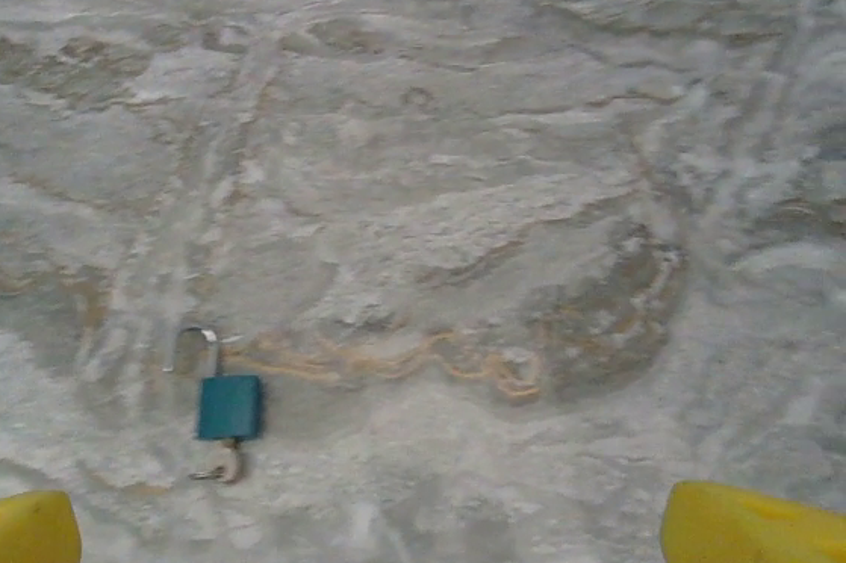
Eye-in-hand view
Query: From fingertips to the padlock seen at x=227, y=406, what's the distance, in centimetres?
Result: roughly 15.3 cm
Query: Compute the distance from the fingertips to the key seen at x=224, y=463. [centimetres]
Result: roughly 15.6 cm
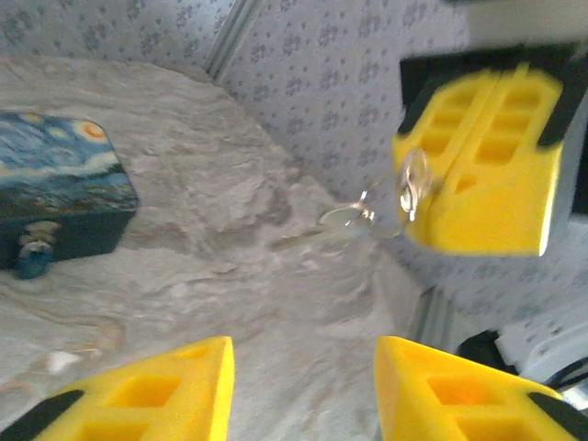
Query: From fingertips to the box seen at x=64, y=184, what's the distance, in centimetres?
Result: roughly 31.5 cm
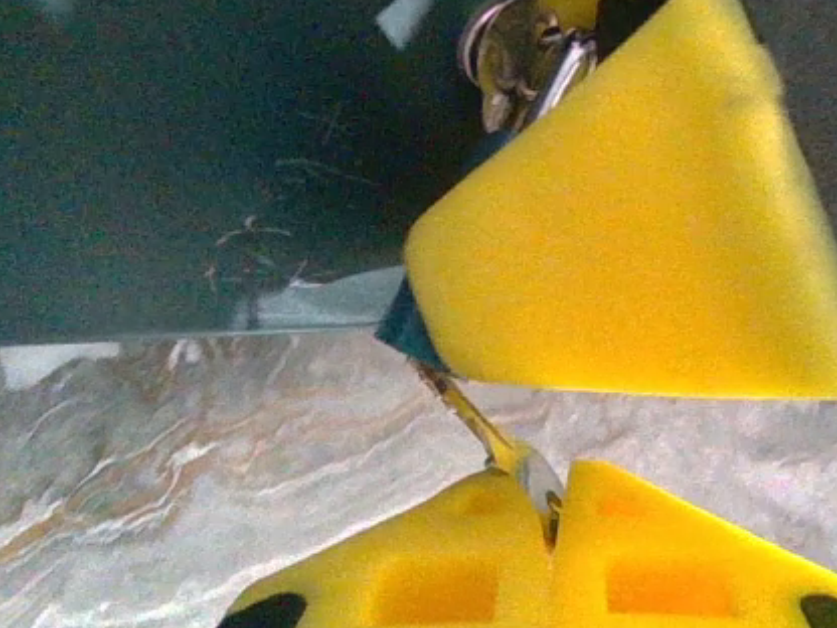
Query: From fingertips to the padlock seen at x=516, y=51, what's the distance, in centimetres?
Result: roughly 5.3 cm
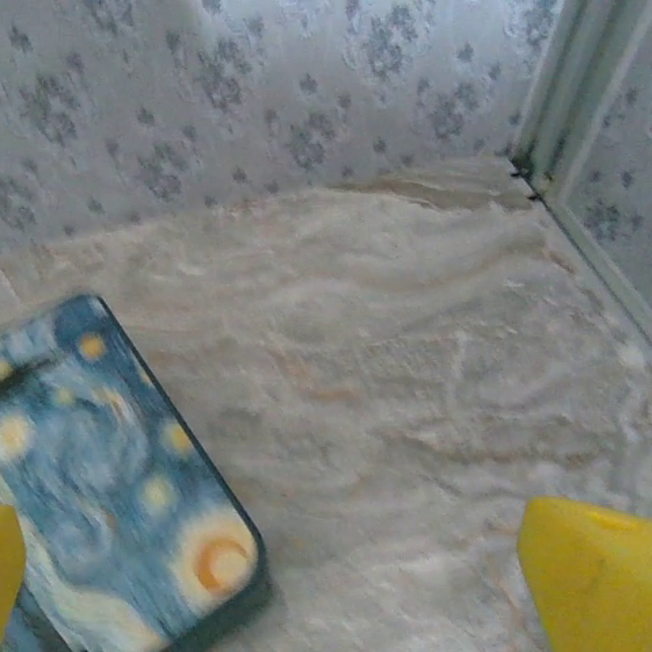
Query: From fingertips to the rectangular box seen at x=87, y=476, what's the distance, in centimetres?
Result: roughly 15.2 cm
